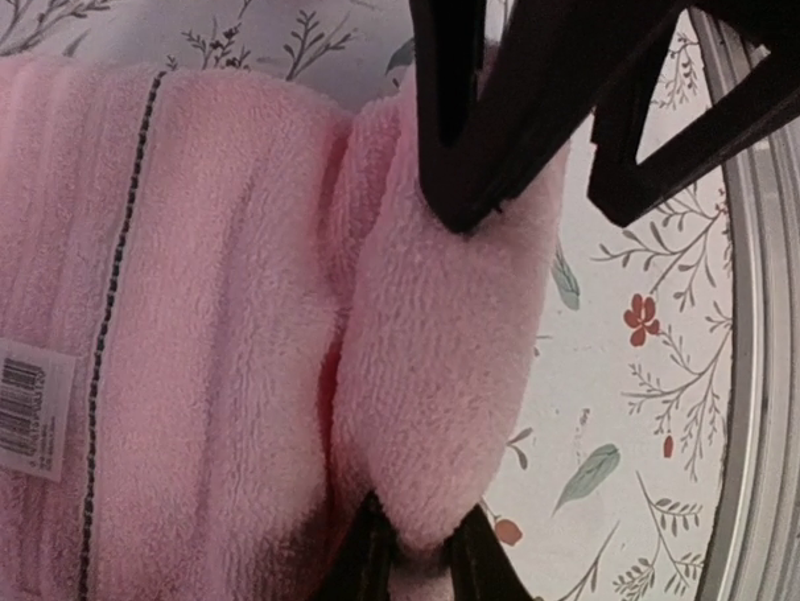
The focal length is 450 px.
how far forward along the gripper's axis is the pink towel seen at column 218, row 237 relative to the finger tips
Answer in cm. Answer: 3 cm along the approach axis.
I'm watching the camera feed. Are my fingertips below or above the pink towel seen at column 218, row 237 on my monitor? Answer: The fingertips appear below the pink towel seen at column 218, row 237 in the 2D image.
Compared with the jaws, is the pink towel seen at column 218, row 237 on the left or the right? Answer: Left, I think.
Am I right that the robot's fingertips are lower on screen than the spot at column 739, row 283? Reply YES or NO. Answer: YES.
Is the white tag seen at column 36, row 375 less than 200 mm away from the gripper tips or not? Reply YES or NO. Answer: YES.
